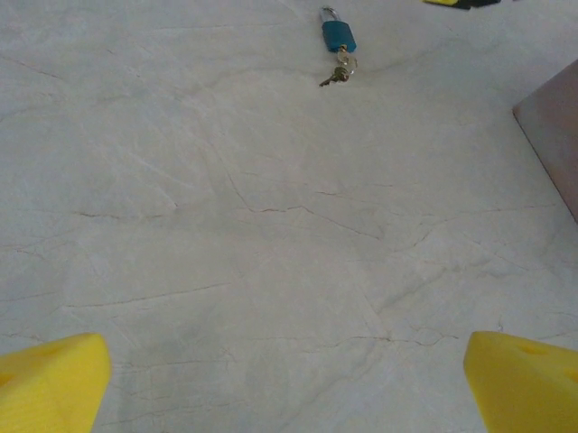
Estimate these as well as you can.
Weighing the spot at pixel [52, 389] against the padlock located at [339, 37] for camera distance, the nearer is the spot at pixel [52, 389].
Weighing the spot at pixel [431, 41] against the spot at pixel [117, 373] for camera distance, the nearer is the spot at pixel [117, 373].
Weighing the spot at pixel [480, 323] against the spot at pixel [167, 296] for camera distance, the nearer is the spot at pixel [167, 296].
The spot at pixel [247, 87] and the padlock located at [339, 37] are 93mm apart.
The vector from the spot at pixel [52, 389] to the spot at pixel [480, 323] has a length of 256mm.
